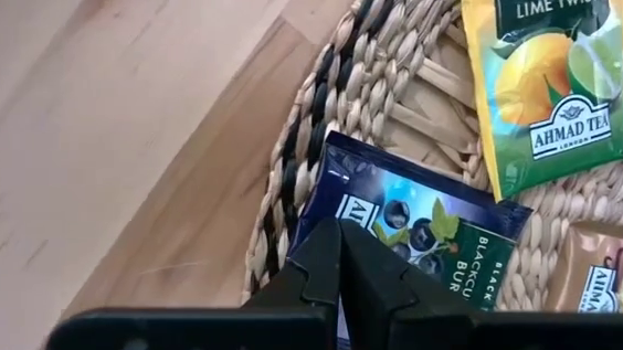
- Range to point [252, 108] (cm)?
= 9.0
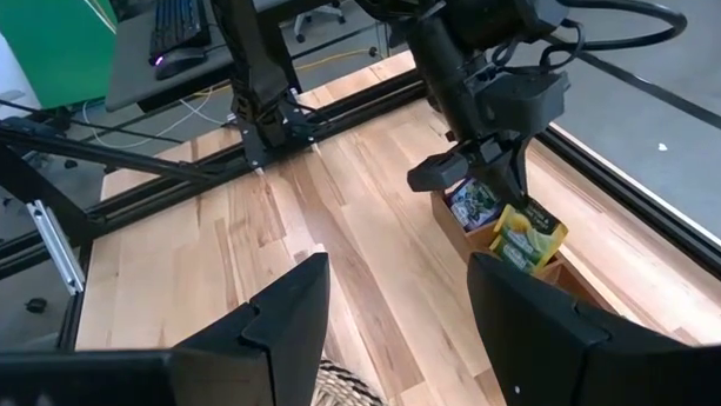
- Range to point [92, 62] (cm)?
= 291.9
